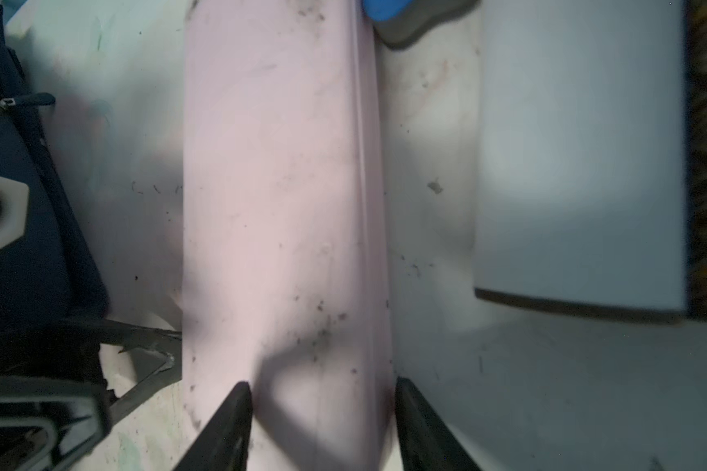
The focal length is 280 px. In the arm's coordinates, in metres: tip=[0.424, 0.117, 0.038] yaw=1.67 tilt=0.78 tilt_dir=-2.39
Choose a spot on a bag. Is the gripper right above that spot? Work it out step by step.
Bag: pixel (1, 152)
Spot straight below the gripper: (317, 394)
Error right in the image ≈ -0.295 m
Error up in the image ≈ 0.134 m
Image right, in the arm's axes = (cos(yaw), sin(yaw)) = (cos(1.67), sin(1.67)) = (-0.099, 0.995)
Image up, in the arm's axes = (-sin(yaw), cos(yaw)) = (-0.995, -0.099)
Move = error right × image right + error up × image up = -0.295 × (-0.099, 0.995) + 0.134 × (-0.995, -0.099) = (-0.104, -0.307) m
Goal = tip + move = (0.424, 0.117) + (-0.104, -0.307) = (0.320, -0.190) m
Distance to move = √((-0.104)² + (-0.307)²) = 0.324 m
Lined up (within 0.02 m)? 0.324 ≥ 0.02, so no
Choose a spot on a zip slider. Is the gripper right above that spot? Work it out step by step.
Zip slider: pixel (41, 98)
Spot straight below the gripper: (317, 394)
Error right in the image ≈ -0.328 m
Error up in the image ≈ 0.206 m
Image right, in the arm's axes = (cos(yaw), sin(yaw)) = (cos(1.67), sin(1.67)) = (-0.099, 0.995)
Image up, in the arm's axes = (-sin(yaw), cos(yaw)) = (-0.995, -0.099)
Move = error right × image right + error up × image up = -0.328 × (-0.099, 0.995) + 0.206 × (-0.995, -0.099) = (-0.172, -0.347) m
Goal = tip + move = (0.424, 0.117) + (-0.172, -0.347) = (0.252, -0.230) m
Distance to move = √((-0.172)² + (-0.347)²) = 0.387 m
Lined up (within 0.02 m)? 0.387 ≥ 0.02, so no
